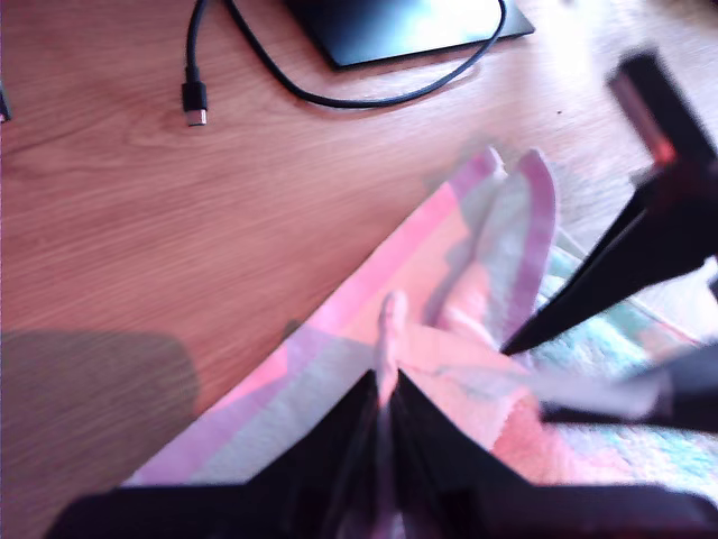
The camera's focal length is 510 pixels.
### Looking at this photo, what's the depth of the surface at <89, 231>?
8.0 inches.

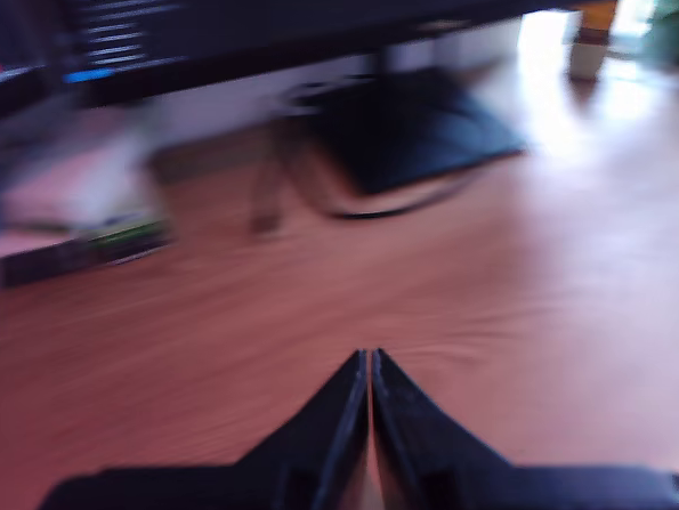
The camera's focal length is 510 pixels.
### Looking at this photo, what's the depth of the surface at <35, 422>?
11.8 inches.

